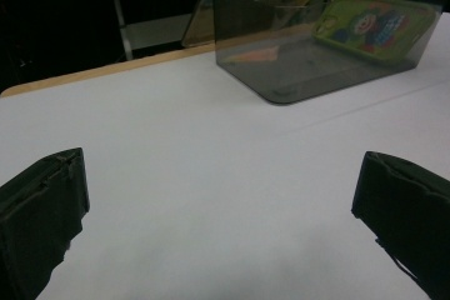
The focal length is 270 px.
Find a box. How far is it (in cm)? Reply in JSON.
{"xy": [303, 48], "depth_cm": 25.9}
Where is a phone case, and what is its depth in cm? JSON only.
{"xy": [374, 29], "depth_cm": 28.0}
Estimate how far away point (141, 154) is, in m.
0.251
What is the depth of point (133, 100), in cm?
33.6
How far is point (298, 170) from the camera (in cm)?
21.9
